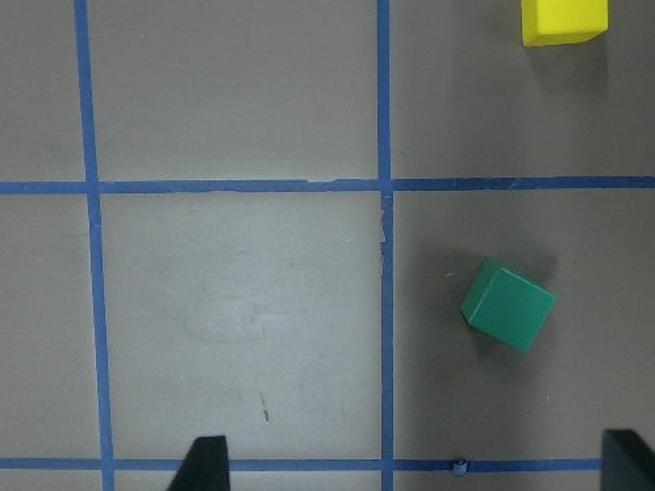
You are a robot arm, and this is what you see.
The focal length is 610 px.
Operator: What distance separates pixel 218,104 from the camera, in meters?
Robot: 0.491
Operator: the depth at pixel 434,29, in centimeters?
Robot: 46.9
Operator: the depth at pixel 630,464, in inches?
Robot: 5.0
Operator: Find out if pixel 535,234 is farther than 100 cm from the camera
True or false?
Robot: False
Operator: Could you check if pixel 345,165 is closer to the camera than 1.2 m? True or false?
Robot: True
